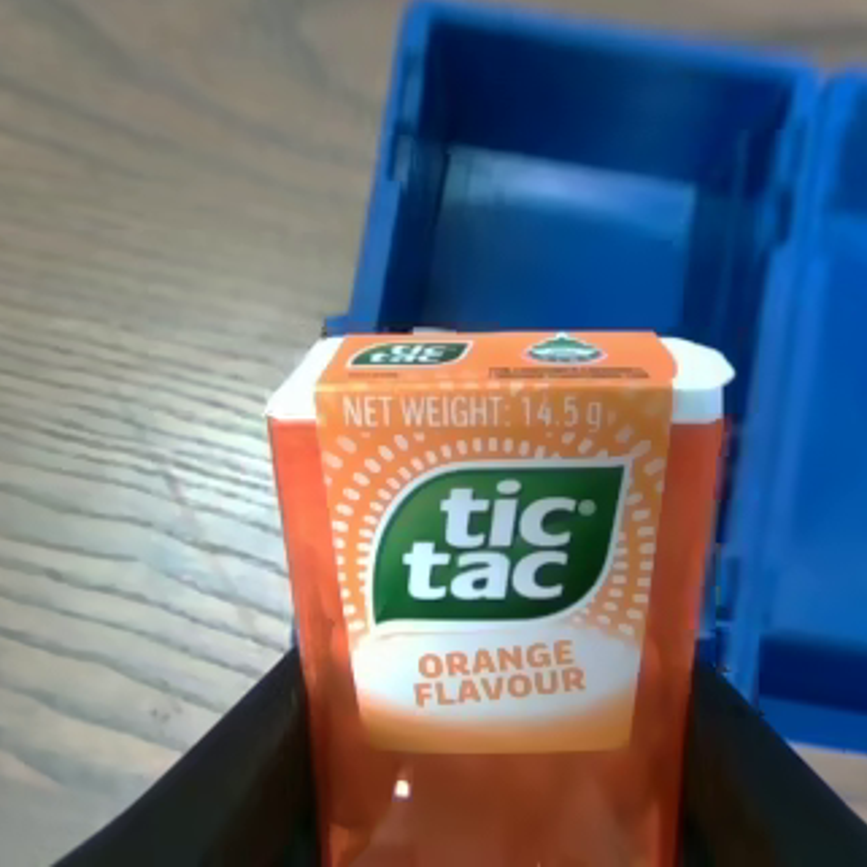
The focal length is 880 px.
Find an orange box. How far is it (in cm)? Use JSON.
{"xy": [495, 460], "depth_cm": 7.3}
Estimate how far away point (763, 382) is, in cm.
19.7
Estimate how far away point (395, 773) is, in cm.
8.1
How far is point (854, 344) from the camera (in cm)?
28.1
